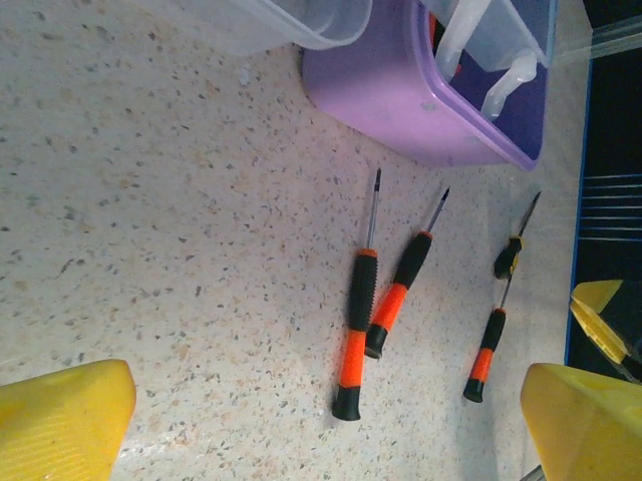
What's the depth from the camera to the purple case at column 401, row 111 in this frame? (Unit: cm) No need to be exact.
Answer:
18
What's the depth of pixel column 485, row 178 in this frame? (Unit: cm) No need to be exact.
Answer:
36
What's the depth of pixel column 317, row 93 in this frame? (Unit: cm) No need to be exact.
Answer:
19
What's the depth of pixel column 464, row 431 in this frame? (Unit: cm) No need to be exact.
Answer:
35
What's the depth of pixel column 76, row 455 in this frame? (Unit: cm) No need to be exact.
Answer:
7
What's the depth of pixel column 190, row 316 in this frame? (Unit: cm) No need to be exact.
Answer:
16
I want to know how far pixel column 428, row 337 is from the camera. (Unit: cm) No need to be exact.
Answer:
30
